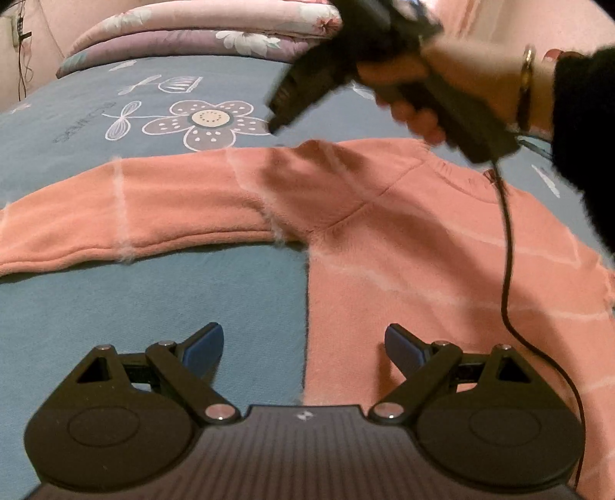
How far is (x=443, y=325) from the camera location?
17.6 cm

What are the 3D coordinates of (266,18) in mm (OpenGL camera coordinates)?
(-104, 662, -573)

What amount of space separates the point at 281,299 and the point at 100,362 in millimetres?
115

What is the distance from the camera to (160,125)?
0.999 ft

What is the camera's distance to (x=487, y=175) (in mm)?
374

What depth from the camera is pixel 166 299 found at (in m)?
0.161

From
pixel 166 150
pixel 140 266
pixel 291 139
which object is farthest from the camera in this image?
pixel 291 139

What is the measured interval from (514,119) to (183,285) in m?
0.239

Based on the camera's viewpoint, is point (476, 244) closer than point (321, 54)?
No

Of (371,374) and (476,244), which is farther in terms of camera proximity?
(476,244)

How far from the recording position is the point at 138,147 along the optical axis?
0.870 feet

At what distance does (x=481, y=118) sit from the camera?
5.42 inches

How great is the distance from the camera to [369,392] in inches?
5.45

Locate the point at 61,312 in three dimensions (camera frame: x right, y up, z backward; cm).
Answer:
(-16.0, -3.5, -13.5)

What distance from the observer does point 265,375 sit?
0.143 m

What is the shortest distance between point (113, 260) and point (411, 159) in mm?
331

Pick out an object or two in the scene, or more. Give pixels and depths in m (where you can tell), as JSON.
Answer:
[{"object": "black cable", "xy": [510, 250]}, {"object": "blue floral bedsheet", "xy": [115, 307], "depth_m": 0.148}, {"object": "salmon-pink sweater", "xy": [404, 239], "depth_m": 0.223}]

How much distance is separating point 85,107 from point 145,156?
0.281 m
